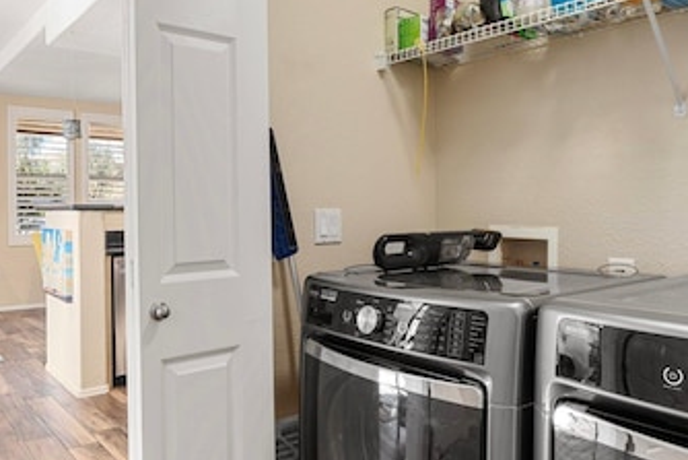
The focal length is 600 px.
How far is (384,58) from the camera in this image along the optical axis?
7.07 feet

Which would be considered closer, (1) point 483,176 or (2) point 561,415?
(2) point 561,415

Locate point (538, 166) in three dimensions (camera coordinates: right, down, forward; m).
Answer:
(0.65, -0.22, 2.10)

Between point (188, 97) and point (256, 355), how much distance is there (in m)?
0.71

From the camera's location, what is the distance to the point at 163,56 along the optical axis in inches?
55.9

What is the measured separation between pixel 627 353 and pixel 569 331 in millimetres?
107

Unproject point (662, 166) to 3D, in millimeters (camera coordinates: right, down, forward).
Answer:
(904, -187, 1816)

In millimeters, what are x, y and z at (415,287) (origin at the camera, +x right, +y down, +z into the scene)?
(164, 136, 1474)

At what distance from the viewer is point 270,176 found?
1.70m

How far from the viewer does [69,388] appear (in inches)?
156

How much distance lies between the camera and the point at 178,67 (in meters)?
1.45

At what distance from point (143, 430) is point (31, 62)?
187 inches

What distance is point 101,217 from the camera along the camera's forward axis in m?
3.93

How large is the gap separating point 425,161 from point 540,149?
44 cm

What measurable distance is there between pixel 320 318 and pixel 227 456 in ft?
1.42

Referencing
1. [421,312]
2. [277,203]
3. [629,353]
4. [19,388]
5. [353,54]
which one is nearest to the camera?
[629,353]

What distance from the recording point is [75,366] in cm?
387

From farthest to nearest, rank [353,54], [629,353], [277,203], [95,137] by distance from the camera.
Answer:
[95,137] > [353,54] > [277,203] > [629,353]

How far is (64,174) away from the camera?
7001 millimetres

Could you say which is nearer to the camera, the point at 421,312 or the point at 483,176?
the point at 421,312

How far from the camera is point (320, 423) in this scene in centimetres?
162

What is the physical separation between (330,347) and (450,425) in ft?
1.32
